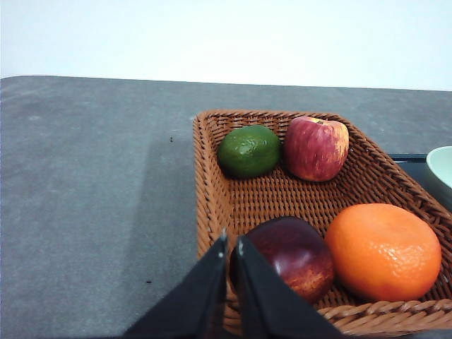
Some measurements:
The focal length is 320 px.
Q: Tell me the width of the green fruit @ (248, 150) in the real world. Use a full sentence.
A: To fit around the green fruit @ (248, 150), the fingers should spread 7.3 centimetres.
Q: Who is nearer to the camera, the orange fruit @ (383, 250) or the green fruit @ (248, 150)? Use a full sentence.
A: In the depth comparison of the orange fruit @ (383, 250) and the green fruit @ (248, 150), the closer one is the orange fruit.
